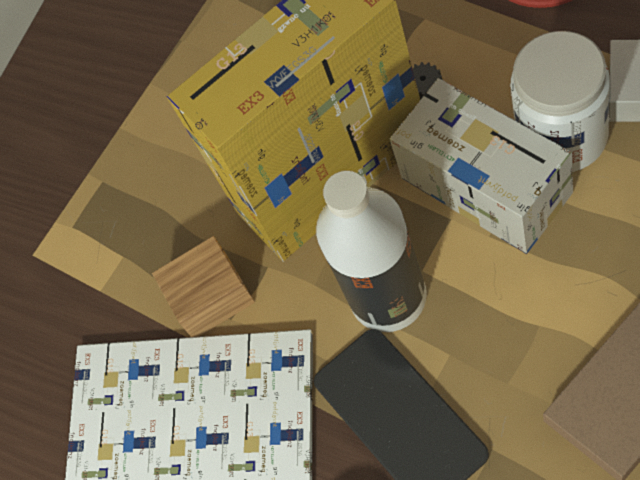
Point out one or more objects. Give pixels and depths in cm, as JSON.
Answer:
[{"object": "box", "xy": [300, 109], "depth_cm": 89.7}, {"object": "bottle", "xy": [370, 253], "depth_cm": 86.8}]

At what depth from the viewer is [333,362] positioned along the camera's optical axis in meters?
0.988

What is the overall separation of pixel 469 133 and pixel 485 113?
22 millimetres

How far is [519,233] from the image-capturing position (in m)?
0.970

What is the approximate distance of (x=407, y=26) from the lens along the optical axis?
3.658ft

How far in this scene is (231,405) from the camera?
988 millimetres

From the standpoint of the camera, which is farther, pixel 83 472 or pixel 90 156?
pixel 90 156

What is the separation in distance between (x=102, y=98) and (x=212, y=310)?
268 mm

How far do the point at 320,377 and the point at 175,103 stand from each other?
256 millimetres

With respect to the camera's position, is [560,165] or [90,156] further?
[90,156]

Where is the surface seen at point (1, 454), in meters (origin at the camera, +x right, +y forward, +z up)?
(-0.267, 1.023, -0.180)

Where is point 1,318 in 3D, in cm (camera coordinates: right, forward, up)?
(-28.1, 107.6, -6.9)

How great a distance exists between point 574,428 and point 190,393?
0.310 m

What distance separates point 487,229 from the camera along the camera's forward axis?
1013 mm

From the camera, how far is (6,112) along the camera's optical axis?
1167mm

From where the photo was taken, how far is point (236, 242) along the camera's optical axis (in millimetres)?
1059

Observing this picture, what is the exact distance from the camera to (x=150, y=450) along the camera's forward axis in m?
0.987

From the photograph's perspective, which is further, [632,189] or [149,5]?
[149,5]
